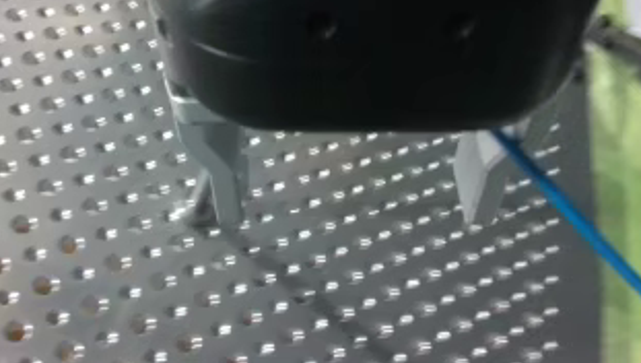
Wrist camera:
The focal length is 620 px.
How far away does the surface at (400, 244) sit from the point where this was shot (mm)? The depth is 320mm.
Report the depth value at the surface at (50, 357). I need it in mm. About 230mm.
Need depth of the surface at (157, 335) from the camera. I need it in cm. Around 24.9cm.
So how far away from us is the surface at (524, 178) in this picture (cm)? Roughly 38.3cm.
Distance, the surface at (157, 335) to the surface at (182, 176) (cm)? They're about 7.7cm apart.
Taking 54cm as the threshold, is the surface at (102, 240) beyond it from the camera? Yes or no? No
